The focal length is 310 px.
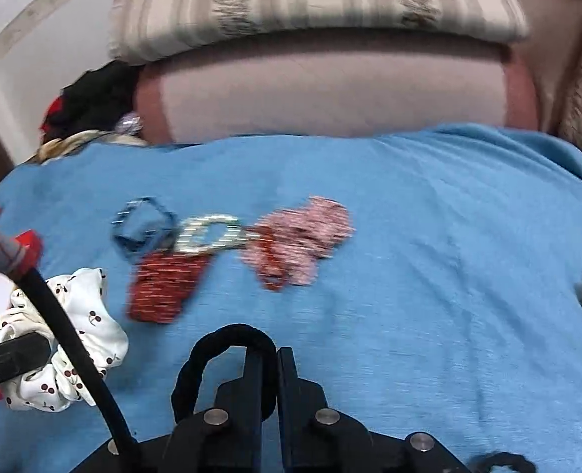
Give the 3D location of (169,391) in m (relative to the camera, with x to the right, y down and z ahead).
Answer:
(-0.089, 0.112, 0.192)

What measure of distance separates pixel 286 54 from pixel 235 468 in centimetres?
52.8

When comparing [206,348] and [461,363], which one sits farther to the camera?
[461,363]

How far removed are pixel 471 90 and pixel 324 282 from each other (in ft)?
1.43

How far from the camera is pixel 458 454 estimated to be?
13.7 centimetres

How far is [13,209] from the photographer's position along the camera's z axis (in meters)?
0.47

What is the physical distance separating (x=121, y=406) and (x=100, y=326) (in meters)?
0.10

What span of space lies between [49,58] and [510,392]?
128.3cm

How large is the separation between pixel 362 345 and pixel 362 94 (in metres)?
0.41

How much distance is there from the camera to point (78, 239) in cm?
35.0

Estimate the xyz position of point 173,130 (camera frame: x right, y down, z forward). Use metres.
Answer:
(-0.220, -0.211, 0.537)

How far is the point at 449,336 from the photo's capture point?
20.2 cm

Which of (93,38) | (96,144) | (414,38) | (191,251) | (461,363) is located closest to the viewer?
(461,363)

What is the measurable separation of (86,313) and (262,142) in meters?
0.40

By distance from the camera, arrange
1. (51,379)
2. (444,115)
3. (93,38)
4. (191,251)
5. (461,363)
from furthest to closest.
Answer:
(93,38)
(444,115)
(191,251)
(461,363)
(51,379)

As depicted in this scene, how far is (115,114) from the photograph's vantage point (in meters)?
0.59

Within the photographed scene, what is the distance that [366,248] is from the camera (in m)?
0.28

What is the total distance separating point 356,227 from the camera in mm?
298

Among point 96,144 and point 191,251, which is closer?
point 191,251

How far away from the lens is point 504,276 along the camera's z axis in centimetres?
22.6

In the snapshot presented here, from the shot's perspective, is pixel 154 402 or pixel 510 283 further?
pixel 510 283

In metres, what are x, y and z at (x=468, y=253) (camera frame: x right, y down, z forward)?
(0.165, 0.011, 0.252)

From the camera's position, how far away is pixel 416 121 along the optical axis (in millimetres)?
466
